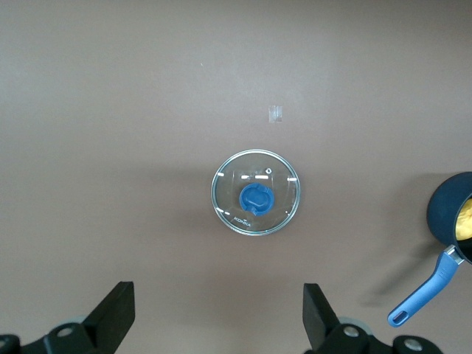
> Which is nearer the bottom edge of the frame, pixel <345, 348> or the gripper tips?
Pixel <345, 348>.
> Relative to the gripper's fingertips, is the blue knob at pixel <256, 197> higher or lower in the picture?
Higher.
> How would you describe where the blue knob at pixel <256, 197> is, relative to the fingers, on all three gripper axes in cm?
4.1 centimetres right, 0.2 centimetres up, 34.5 centimetres forward.
